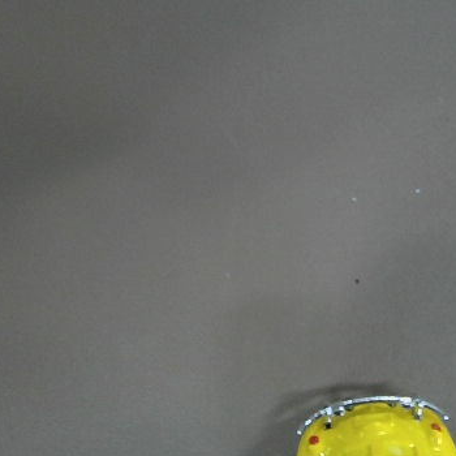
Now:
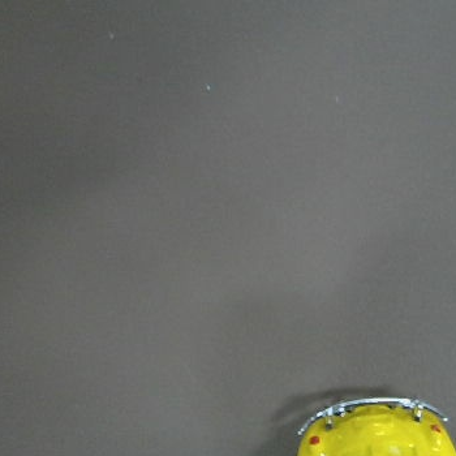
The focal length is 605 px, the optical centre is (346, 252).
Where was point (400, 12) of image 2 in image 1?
out of view
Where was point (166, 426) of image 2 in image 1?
[209, 184]
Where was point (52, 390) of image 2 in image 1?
[102, 144]
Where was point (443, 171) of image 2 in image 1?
out of view
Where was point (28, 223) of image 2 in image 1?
out of view
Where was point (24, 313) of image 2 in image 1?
[76, 72]
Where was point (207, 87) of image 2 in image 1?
out of view
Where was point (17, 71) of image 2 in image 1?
out of view
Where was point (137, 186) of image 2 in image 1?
out of view
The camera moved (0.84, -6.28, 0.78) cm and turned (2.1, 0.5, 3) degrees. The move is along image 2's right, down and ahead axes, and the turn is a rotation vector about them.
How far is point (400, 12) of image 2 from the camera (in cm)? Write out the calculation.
In image 1: out of view, so can't triangulate
Depth ≈ 19.6 cm
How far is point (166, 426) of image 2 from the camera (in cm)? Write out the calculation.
In image 1: (209, 184)
Lens distortion: small
Without the rotation = (209, 184) rotated by (-2.1, -0.5, -3) degrees = (201, 214)
Disparity in y = 214 − 426 = -212 px
Pixels from centre = 214 − 252 = -38 px
Depth = (focal length × move down − pixels from centre × move ahead) ÷ disparity = (605 × (-6.28) − (-38) × 0.78) ÷ (-212) = (-3799.4 − (-29.64)) ÷ (-212) = -3769.76 ÷ (-212) = 17.8 cm
